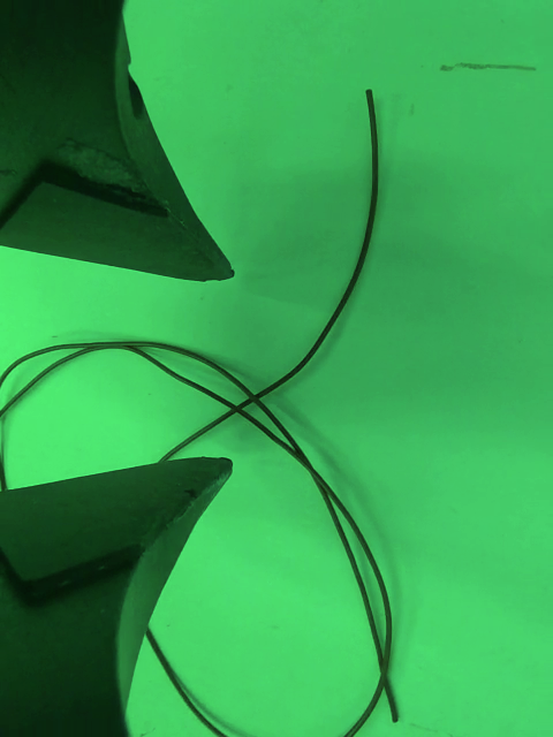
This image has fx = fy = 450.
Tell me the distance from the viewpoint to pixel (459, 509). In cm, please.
Roughly 13.4 centimetres

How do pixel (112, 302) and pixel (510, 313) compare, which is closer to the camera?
Pixel (510, 313)

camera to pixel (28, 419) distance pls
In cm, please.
Roughly 18.6 centimetres

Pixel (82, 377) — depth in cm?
Roughly 17.6 centimetres

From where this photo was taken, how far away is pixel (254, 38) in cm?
Roughly 14.9 centimetres

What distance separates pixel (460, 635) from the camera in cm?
Roughly 13.5 centimetres

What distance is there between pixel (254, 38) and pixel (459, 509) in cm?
Roughly 16.7 centimetres

